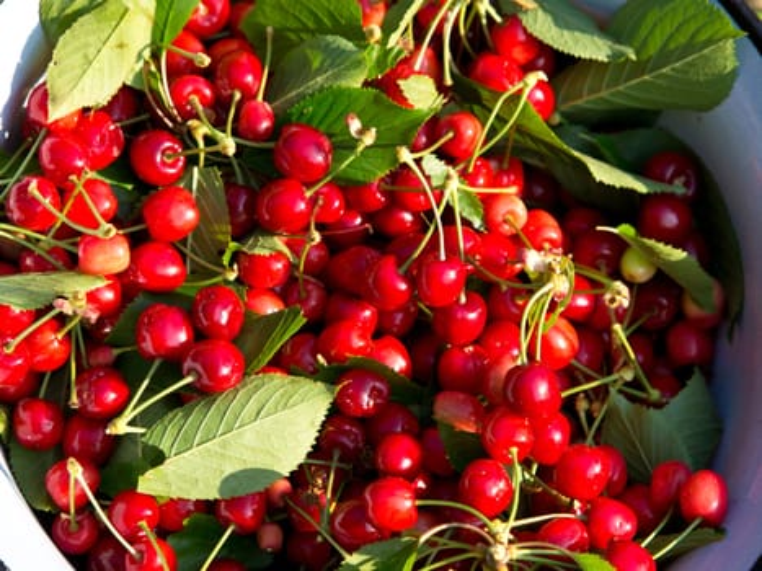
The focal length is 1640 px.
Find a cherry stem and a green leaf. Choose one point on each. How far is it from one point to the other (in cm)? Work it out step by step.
Cherry stem: at (97, 504), depth ≈ 51.2 cm
Green leaf: at (237, 438), depth ≈ 52.9 cm
Difference across the image ≈ 4.6 cm
Depth difference = 52.9 − 51.2 = 1.7 cm
Straight-line distance = √(difference across the image² + depth difference²) = √(4.6² + 1.7²) = 4.9 cm
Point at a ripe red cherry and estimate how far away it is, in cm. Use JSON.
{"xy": [214, 364], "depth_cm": 52.2}
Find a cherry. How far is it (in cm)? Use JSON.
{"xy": [155, 268], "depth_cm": 53.9}
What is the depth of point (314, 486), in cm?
53.6
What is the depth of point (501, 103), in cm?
57.5
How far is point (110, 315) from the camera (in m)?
0.548
